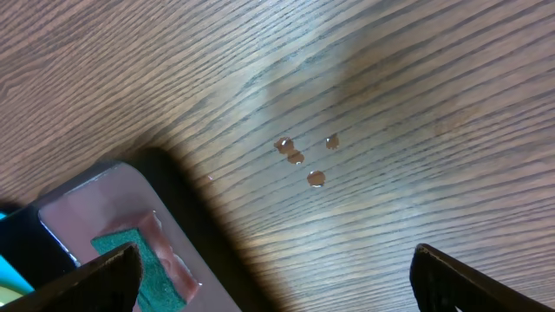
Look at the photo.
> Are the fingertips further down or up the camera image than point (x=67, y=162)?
down
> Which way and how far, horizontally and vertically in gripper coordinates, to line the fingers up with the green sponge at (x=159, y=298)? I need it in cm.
10.5 cm left, then 15.1 cm down
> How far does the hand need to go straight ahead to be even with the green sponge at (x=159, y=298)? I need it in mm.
102 mm
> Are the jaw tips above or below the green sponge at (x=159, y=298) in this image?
above
